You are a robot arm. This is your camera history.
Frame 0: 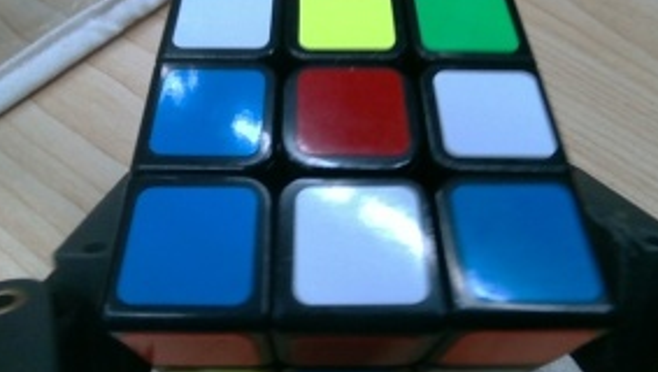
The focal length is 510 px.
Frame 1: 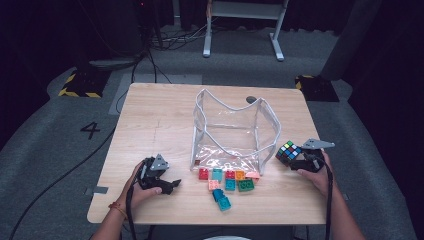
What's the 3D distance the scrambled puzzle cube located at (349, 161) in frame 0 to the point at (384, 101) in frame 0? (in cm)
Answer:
Approximately 1.0 cm
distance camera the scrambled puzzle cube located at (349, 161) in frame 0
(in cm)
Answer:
Approximately 6.1 cm
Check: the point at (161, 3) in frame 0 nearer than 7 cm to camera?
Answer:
No
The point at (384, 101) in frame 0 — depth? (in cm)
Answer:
Approximately 6.5 cm
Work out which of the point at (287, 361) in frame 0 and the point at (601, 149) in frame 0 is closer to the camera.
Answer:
The point at (287, 361) in frame 0
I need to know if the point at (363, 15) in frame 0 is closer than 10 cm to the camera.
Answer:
Yes
